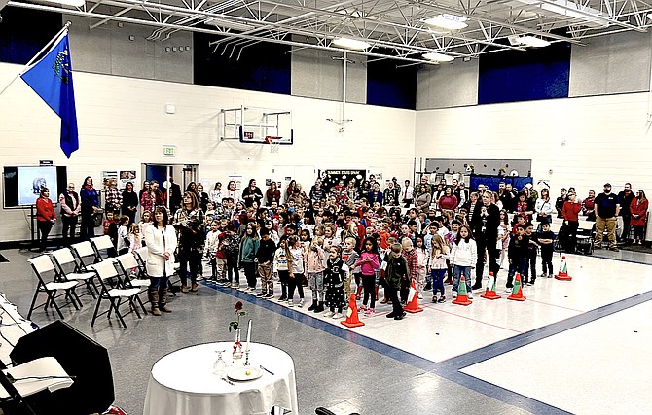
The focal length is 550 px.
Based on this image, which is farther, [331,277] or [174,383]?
[331,277]

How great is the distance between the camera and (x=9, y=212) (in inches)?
525

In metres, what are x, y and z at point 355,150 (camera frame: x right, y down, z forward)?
(1.10, -2.14, 20.33)

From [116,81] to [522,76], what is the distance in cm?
1282

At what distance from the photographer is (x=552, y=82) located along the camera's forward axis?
17.7 m

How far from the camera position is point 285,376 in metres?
4.01

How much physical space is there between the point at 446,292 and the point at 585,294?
8.06 feet

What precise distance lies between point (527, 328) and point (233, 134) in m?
11.8

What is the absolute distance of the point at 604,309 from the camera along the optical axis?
8742 millimetres

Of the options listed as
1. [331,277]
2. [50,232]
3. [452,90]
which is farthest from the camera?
[452,90]

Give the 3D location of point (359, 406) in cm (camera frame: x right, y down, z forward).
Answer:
(31, 185, 508)

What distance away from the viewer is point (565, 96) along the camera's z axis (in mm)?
17281

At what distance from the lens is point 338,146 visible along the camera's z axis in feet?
65.0

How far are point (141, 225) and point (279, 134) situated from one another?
9681mm

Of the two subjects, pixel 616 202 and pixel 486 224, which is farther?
pixel 616 202

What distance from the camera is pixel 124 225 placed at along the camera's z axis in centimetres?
1020

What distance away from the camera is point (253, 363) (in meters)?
4.17

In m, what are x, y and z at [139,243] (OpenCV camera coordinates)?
(-3.12, 0.60, 9.16)

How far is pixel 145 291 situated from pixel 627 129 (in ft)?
45.9

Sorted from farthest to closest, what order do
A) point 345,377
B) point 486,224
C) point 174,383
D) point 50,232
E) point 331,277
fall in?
point 50,232
point 486,224
point 331,277
point 345,377
point 174,383

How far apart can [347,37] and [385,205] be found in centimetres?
661

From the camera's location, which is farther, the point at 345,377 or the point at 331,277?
the point at 331,277

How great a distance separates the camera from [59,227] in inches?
549
